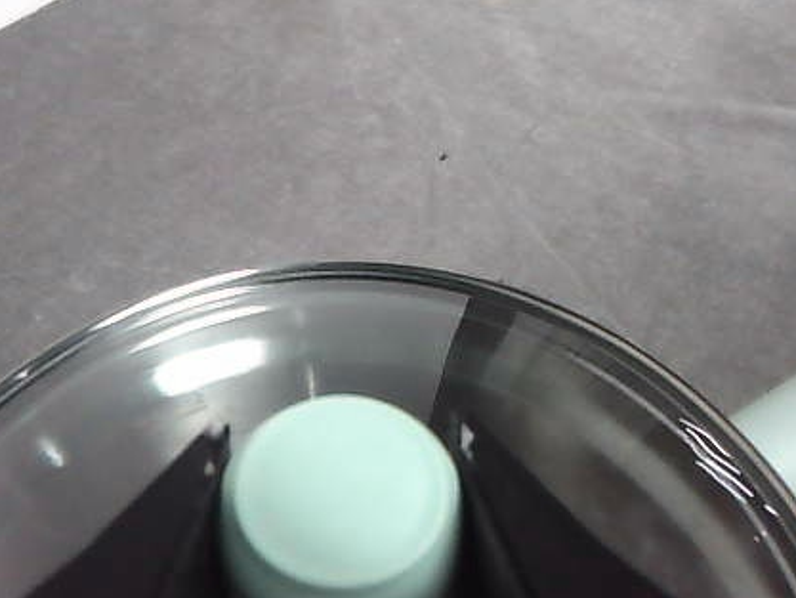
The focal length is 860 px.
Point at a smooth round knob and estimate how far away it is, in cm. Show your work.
Pixel: (340, 495)
Edges: (222, 523), (459, 523)
Apparent size = 459 − 222 = 237 px
Physical size ≈ 2.8 cm
Distance = focal length × physical size ÷ apparent size = 860 × 2.8 ÷ 237 = 10.2 cm
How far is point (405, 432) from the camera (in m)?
0.11
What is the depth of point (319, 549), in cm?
9.9
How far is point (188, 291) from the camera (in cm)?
18.5
